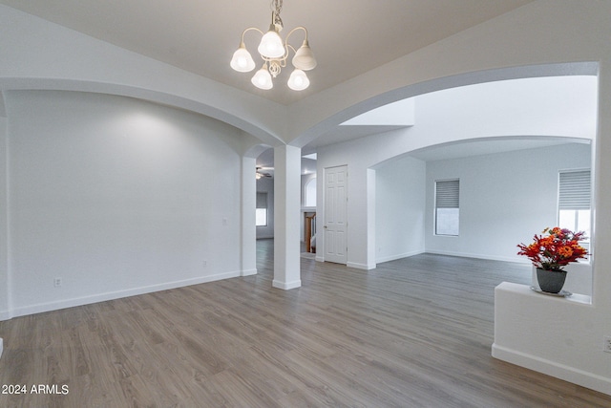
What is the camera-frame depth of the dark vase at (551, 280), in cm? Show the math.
Edges: (536, 274), (566, 274)
Physical span parallel to the image plane ≈ 26.3 cm
Span in the image = 566 - 536 = 30 px
Focal length ≈ 270 px
Depth = focal length * physical span / span in the image = 270 * 26.3 / 30 = 236.7 cm
